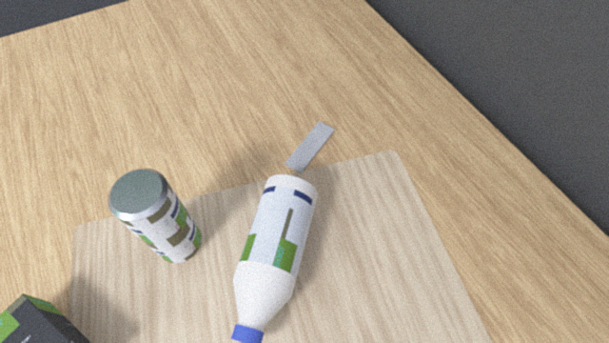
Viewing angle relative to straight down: 31°
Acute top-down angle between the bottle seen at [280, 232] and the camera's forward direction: 14°
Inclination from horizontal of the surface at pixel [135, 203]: 0°
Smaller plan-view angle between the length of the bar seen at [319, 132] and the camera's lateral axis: 56°
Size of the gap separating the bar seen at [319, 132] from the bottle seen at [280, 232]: 41 mm
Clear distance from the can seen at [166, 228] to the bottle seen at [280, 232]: 59 mm
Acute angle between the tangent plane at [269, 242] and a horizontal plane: 2°
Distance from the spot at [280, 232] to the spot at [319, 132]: 187 mm
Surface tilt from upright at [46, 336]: 90°
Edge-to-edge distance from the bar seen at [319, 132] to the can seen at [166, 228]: 139 mm
